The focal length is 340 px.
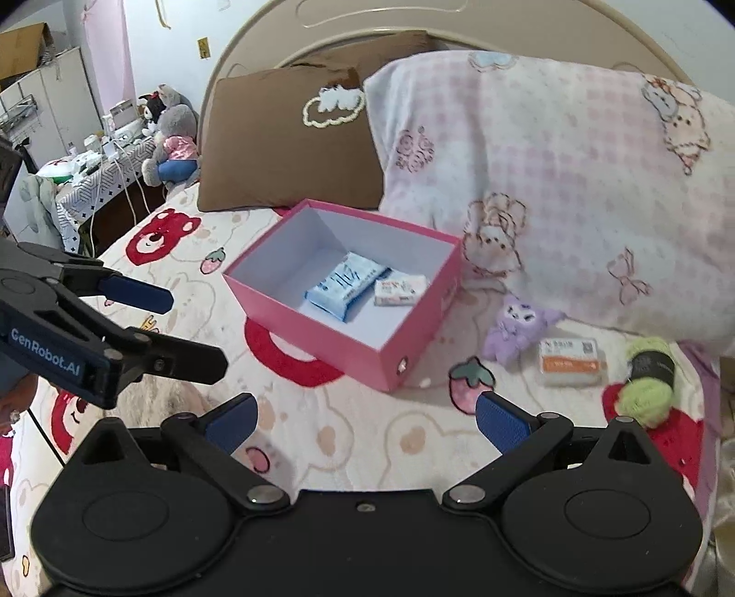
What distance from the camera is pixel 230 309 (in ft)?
1.912

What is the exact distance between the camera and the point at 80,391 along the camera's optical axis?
80mm

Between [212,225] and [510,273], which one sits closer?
[510,273]

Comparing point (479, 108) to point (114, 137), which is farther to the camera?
point (114, 137)

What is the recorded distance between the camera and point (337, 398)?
43.8 cm

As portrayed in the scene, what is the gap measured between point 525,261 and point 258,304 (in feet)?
1.258

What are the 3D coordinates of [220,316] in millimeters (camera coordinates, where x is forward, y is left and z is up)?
(575, 258, 5)

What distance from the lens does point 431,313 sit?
430 millimetres

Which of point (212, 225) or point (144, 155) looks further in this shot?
point (144, 155)

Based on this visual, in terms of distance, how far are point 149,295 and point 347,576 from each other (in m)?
0.228

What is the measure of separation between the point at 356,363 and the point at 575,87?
48.4 centimetres

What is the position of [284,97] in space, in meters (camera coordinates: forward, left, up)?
(0.630, 0.180, 0.492)

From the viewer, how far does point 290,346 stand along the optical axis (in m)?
0.505

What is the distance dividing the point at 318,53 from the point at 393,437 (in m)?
0.758

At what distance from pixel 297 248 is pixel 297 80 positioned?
398 millimetres

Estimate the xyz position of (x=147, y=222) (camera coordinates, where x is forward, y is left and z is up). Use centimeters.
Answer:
(85.5, 65.8, 29.1)

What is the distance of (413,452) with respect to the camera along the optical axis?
373mm

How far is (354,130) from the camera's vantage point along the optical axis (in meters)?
0.562

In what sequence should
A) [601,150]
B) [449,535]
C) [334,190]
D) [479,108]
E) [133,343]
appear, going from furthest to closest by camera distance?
[334,190] → [479,108] → [601,150] → [133,343] → [449,535]

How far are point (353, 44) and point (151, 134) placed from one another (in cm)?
119.0

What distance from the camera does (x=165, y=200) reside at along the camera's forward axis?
1.228m

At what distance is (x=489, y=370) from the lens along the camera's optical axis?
0.423 metres

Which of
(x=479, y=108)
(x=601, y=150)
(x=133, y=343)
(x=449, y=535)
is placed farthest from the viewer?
(x=479, y=108)
